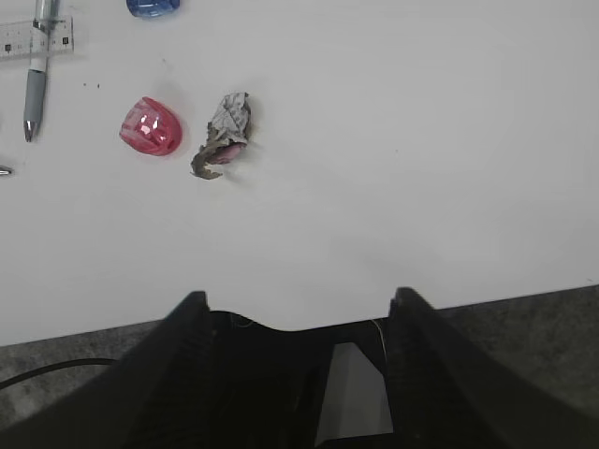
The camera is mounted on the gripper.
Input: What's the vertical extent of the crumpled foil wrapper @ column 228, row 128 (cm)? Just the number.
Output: 3.4
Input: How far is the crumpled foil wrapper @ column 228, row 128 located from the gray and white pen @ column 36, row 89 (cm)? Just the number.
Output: 15.9
